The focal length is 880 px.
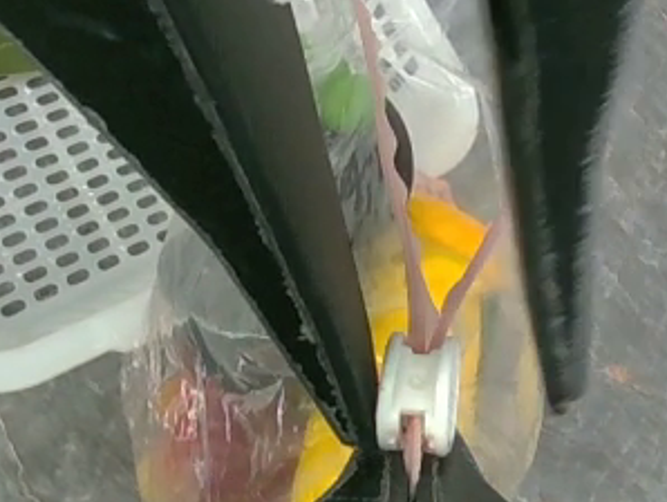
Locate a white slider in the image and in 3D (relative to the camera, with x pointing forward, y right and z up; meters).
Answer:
(419, 391), at (0.118, 0.012, -0.019)

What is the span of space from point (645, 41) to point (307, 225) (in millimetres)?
583

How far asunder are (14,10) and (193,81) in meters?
0.015

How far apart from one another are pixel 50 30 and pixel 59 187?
0.374 m

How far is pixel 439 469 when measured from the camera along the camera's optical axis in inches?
4.42

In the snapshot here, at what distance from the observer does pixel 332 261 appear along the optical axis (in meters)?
0.109

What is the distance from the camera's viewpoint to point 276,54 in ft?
0.337

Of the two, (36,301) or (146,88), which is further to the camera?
(36,301)

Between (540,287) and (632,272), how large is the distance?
479mm

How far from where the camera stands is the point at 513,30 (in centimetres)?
7.6

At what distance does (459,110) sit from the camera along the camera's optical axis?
1.335ft

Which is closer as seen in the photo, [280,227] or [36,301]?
[280,227]

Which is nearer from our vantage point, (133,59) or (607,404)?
(133,59)

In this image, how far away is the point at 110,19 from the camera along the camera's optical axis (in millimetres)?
75

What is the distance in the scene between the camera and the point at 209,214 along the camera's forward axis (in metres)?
0.090

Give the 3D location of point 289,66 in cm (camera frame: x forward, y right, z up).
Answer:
(10.8, -0.5, 2.2)

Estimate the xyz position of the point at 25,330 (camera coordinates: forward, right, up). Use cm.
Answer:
(40.3, -13.6, -3.6)

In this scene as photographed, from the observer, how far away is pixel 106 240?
43.3 centimetres
